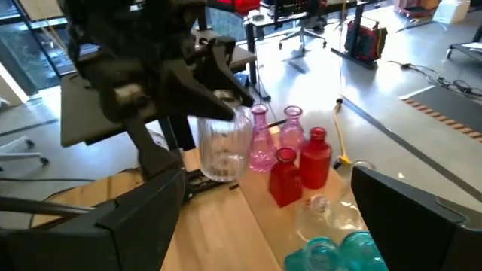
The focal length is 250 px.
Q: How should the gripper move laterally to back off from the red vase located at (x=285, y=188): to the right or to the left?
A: left
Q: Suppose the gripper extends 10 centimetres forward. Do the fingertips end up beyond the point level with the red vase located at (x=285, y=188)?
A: no
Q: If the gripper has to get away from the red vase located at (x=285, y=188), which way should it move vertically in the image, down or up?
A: up
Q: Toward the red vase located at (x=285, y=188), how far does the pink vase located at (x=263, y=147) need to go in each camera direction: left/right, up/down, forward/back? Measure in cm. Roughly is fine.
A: right: 3 centimetres, down: 7 centimetres, back: 7 centimetres
